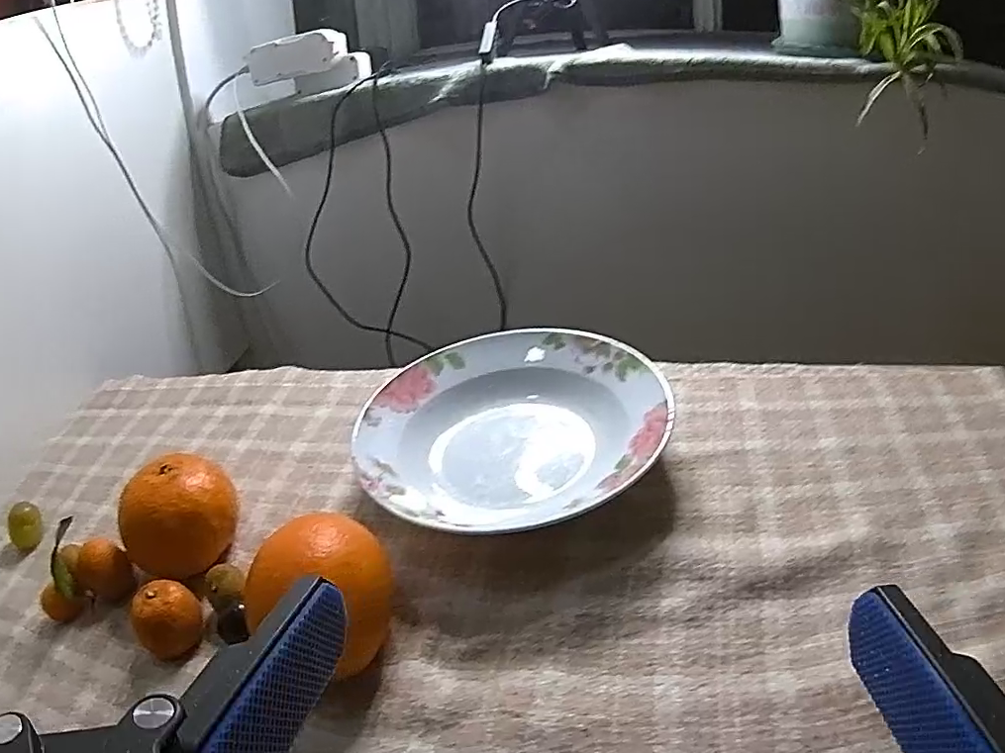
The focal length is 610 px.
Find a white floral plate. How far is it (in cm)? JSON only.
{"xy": [509, 432], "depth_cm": 36.3}
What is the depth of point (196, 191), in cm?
62.6
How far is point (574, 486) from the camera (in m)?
0.315
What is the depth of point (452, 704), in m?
0.225
